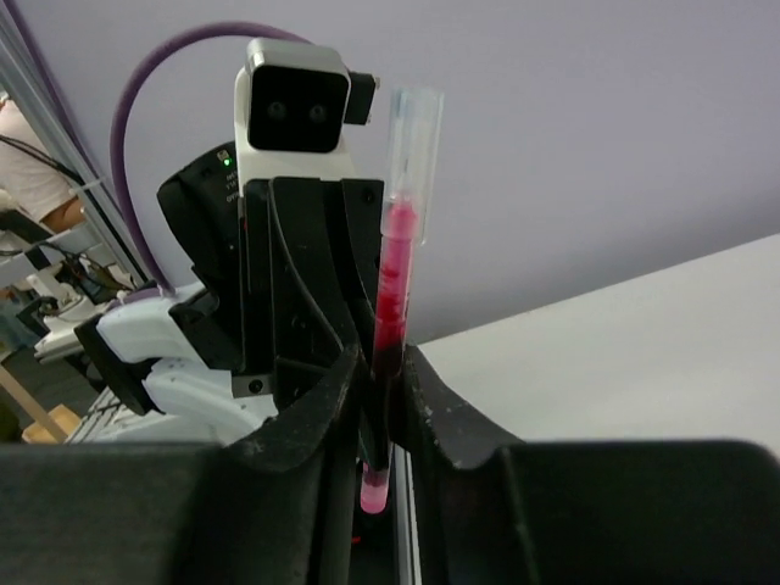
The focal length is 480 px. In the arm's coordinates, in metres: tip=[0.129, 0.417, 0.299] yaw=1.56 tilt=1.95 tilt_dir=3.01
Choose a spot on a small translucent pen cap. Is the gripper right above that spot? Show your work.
Small translucent pen cap: at (416, 110)
Where the gripper would land: (381, 360)
Error right in the picture: about 0.031 m
Error up in the picture: about 0.002 m
Picture right, in the arm's axes = (cos(yaw), sin(yaw)) = (cos(1.56), sin(1.56)) = (0.011, 1.000)
Picture up, in the arm's axes = (-sin(yaw), cos(yaw)) = (-1.000, 0.011)
Move = error right * picture right + error up * picture up = 0.031 * (0.011, 1.000) + 0.002 * (-1.000, 0.011) = (-0.002, 0.031) m
New position = tip + move = (0.129, 0.417) + (-0.002, 0.031) = (0.127, 0.448) m
Distance to move = sqrt((-0.002)^2 + 0.031^2) = 0.031 m
Lined up (within 0.02 m)? 0.031 >= 0.02, so no
